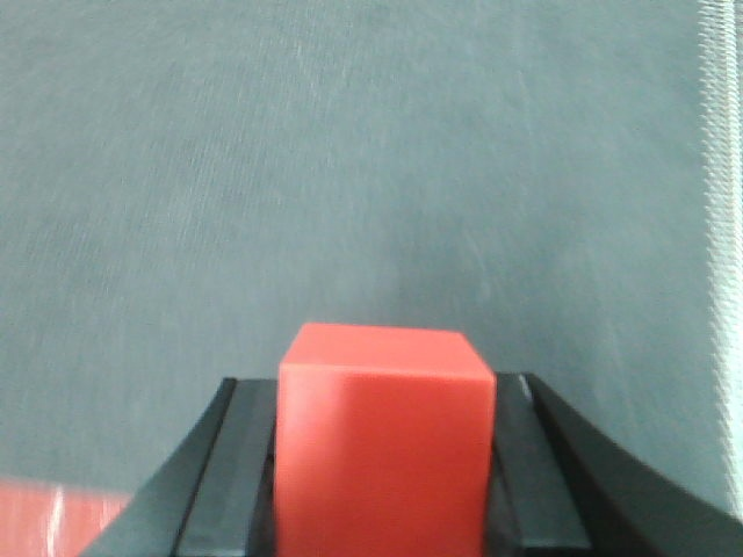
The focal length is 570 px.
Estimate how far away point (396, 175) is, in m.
0.282
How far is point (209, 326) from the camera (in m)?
0.253
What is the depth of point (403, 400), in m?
0.089
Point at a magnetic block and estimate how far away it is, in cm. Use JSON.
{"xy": [386, 417], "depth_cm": 8.9}
